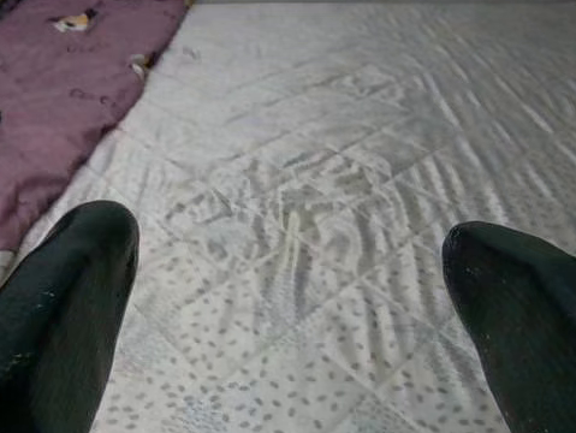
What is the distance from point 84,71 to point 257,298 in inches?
25.25

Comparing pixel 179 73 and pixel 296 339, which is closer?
pixel 296 339

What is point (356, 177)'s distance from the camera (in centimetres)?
69.0

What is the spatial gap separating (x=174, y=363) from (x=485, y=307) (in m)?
0.41

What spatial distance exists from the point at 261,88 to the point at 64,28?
532 millimetres

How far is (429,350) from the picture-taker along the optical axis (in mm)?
469

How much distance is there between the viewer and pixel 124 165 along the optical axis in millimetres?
715

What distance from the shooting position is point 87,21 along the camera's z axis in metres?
1.12

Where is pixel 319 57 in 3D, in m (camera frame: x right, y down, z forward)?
(0.065, -0.337, 1.033)

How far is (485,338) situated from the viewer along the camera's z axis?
89mm

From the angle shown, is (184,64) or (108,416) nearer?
(108,416)

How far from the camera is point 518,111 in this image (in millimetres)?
851

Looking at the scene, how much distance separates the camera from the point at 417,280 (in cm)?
53.9

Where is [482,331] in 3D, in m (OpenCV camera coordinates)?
(0.035, 0.021, 0.090)

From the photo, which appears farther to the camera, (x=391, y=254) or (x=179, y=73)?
(x=179, y=73)

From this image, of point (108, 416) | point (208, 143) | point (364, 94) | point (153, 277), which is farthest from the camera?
point (364, 94)

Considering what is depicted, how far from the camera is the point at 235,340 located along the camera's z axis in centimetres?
47.5

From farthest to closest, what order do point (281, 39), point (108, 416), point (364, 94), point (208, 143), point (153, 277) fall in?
point (281, 39)
point (364, 94)
point (208, 143)
point (153, 277)
point (108, 416)

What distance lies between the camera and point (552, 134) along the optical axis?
0.80 m

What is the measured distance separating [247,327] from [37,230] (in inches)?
12.23

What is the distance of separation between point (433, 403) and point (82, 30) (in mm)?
1052

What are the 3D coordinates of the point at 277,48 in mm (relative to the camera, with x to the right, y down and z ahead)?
(-26, -370, 1070)

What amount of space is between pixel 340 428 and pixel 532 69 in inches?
34.39
